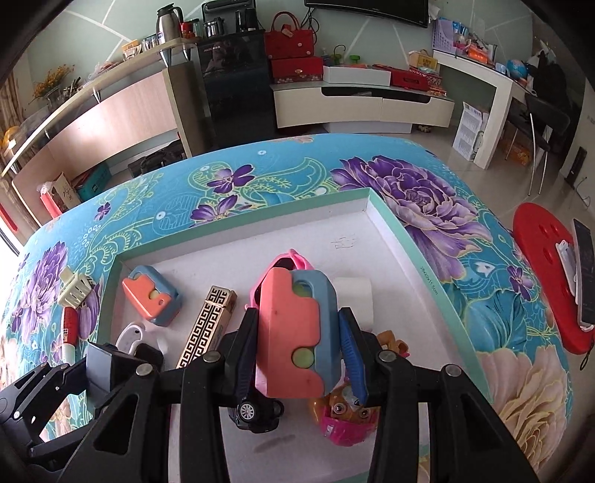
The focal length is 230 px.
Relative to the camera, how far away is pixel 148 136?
1.064m

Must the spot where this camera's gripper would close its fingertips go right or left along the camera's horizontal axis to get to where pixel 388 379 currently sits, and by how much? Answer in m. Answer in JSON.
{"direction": "right", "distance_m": 0.031}

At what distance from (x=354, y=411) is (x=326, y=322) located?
5.5 cm

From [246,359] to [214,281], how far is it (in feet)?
0.420

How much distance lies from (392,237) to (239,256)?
147mm

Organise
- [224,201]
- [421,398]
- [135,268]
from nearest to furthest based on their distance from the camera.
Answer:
1. [421,398]
2. [135,268]
3. [224,201]

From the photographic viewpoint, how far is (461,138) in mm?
1134

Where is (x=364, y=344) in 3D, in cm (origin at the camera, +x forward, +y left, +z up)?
(8.7, -2.8, -3.7)

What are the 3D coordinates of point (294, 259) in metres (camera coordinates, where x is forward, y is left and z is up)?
(0.168, 0.001, -0.003)

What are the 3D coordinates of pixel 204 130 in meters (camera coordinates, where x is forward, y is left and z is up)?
(1.117, 0.539, 0.738)

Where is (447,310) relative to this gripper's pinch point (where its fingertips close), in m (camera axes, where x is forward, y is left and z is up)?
(0.011, -0.112, -0.005)

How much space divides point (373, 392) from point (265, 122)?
1.275m

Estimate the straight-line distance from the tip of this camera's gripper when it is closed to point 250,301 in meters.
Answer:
0.069

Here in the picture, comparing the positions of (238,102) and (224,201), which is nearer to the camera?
(224,201)

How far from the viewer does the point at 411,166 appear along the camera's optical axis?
0.293m

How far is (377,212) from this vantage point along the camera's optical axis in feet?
0.719

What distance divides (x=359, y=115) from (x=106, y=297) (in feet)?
4.676

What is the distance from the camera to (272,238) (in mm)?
224

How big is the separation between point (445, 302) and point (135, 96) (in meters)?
1.562

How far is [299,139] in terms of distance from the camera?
342 mm

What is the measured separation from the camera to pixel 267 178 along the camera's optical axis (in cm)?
28.7

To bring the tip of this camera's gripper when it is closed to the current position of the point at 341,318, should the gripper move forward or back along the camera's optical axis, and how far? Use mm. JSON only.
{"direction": "back", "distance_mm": 18}

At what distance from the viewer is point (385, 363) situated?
73 millimetres

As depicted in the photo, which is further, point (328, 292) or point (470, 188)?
point (470, 188)

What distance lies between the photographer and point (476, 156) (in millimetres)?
1098

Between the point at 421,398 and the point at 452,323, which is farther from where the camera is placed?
the point at 452,323

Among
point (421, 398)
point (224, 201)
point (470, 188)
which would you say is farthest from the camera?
point (470, 188)
